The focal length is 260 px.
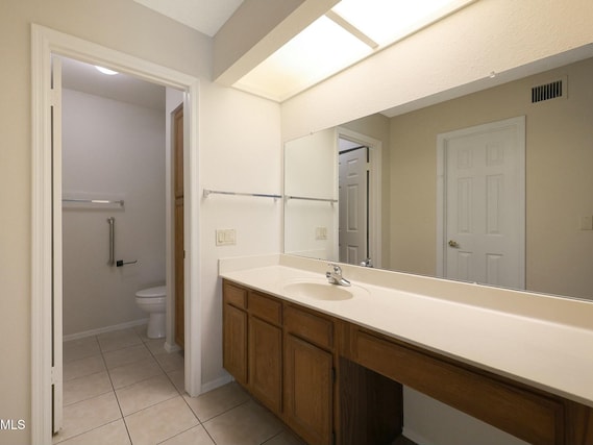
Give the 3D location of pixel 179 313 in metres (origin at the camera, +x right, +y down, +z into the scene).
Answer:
(-1.07, 0.83, 2.35)

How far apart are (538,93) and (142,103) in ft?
11.2

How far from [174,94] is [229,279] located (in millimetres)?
1777

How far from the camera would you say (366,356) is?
1.05 meters

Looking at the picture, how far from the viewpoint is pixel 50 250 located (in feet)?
4.18

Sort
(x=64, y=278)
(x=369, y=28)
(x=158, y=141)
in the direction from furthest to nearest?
(x=158, y=141)
(x=64, y=278)
(x=369, y=28)

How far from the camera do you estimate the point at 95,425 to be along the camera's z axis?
1.47m

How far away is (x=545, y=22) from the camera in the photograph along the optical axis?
3.47ft

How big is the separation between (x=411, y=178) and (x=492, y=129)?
41 cm

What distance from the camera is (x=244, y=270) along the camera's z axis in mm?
1991

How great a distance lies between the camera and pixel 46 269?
1.26 metres

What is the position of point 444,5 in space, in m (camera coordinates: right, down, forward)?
(0.72, -1.06, 1.33)

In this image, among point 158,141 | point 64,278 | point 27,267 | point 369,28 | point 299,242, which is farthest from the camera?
point 158,141

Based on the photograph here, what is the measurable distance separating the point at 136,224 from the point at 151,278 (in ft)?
2.22

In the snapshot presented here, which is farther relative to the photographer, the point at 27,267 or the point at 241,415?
the point at 241,415

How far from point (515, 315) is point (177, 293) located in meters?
2.35

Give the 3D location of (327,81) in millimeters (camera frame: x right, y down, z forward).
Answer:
(215, -1003, 1896)

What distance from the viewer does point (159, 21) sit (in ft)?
5.31

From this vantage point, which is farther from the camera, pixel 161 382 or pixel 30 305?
pixel 161 382

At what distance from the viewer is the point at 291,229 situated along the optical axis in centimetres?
222

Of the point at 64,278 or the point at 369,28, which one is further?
the point at 64,278

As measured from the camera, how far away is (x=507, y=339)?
0.89 metres

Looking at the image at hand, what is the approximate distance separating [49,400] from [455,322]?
1.93m
